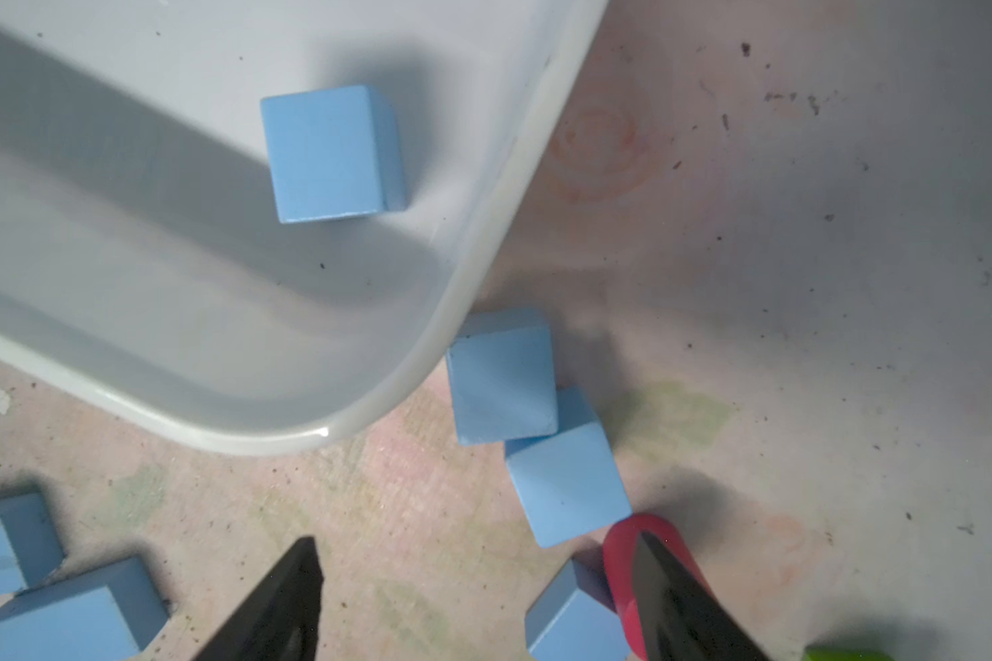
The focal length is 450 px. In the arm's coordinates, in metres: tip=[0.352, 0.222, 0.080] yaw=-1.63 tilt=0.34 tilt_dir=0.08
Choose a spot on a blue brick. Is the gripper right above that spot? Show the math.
Blue brick: at (563, 469)
Going straight down, the gripper lands at: (477, 423)
Gap right in the image ≈ 0.025 m
Gap up in the image ≈ -0.001 m
Image right, in the arm's axes = (cos(yaw), sin(yaw)) = (cos(-1.63), sin(-1.63)) = (-0.059, -0.998)
Image up, in the arm's axes = (-sin(yaw), cos(yaw)) = (0.998, -0.059)
Move = gap right · image right + gap up · image up = 0.025 · (-0.059, -0.998) + (-0.001) · (0.998, -0.059) = (-0.002, -0.025) m
New position = tip + move = (0.352, 0.222) + (-0.002, -0.025) = (0.350, 0.197) m
Length of the move = √((-0.002)² + (-0.025)²) = 0.025 m
Lined up (within 0.02 m)? 0.025 ≥ 0.02, so no
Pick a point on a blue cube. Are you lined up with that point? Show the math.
Blue cube: at (576, 642)
Going straight down, the gripper lands at: (477, 423)
Gap right in the image ≈ 0.034 m
Gap up in the image ≈ -0.067 m
Image right, in the arm's axes = (cos(yaw), sin(yaw)) = (cos(-1.63), sin(-1.63)) = (-0.059, -0.998)
Image up, in the arm's axes = (-sin(yaw), cos(yaw)) = (0.998, -0.059)
Move = gap right · image right + gap up · image up = 0.034 · (-0.059, -0.998) + (-0.067) · (0.998, -0.059) = (-0.069, -0.030) m
New position = tip + move = (0.352, 0.222) + (-0.069, -0.030) = (0.283, 0.192) m
Length of the move = √((-0.069)² + (-0.030)²) = 0.075 m
Lined up (within 0.02 m)? 0.075 ≥ 0.02, so no
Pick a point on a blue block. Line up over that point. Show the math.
Blue block: at (84, 623)
Going straight down, the gripper lands at: (477, 423)
Gap right in the image ≈ -0.144 m
Gap up in the image ≈ -0.071 m
Image right, in the arm's axes = (cos(yaw), sin(yaw)) = (cos(-1.63), sin(-1.63)) = (-0.059, -0.998)
Image up, in the arm's axes = (-sin(yaw), cos(yaw)) = (0.998, -0.059)
Move = gap right · image right + gap up · image up = -0.144 · (-0.059, -0.998) + (-0.071) · (0.998, -0.059) = (-0.062, 0.148) m
New position = tip + move = (0.352, 0.222) + (-0.062, 0.148) = (0.290, 0.370) m
Length of the move = √((-0.062)² + 0.148²) = 0.160 m
Already lined up (within 0.02 m)? 0.160 ≥ 0.02, so no
